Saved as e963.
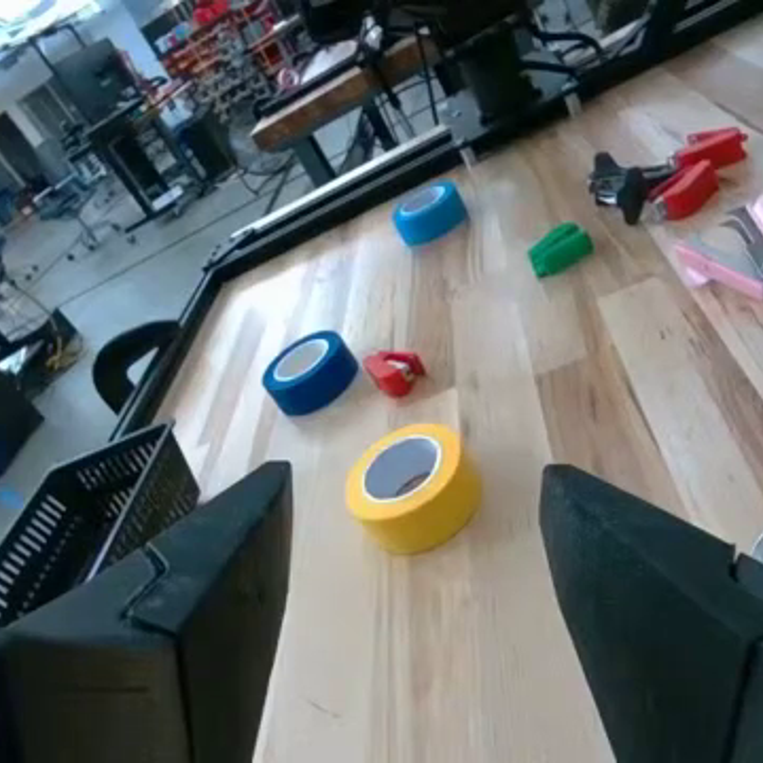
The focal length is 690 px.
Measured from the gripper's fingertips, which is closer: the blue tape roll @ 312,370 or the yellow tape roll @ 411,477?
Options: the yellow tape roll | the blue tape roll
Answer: the yellow tape roll
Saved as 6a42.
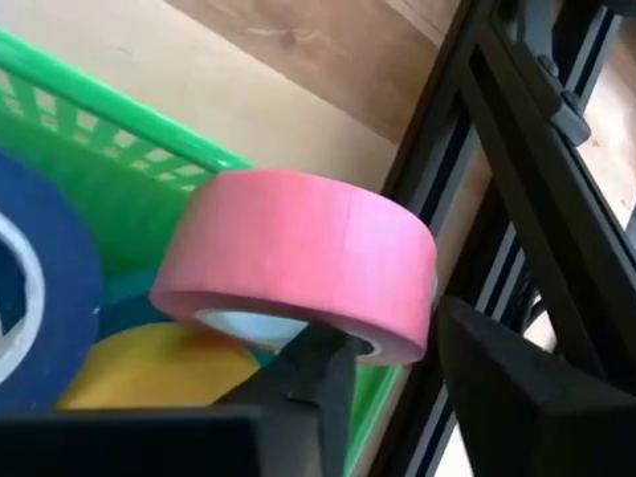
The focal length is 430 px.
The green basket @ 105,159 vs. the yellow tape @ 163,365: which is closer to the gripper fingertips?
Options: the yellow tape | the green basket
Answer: the yellow tape
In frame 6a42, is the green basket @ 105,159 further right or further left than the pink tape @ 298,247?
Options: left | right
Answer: left
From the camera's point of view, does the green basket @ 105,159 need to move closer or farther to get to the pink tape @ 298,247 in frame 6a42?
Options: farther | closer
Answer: closer
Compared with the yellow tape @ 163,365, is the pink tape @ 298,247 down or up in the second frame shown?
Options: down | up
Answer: up
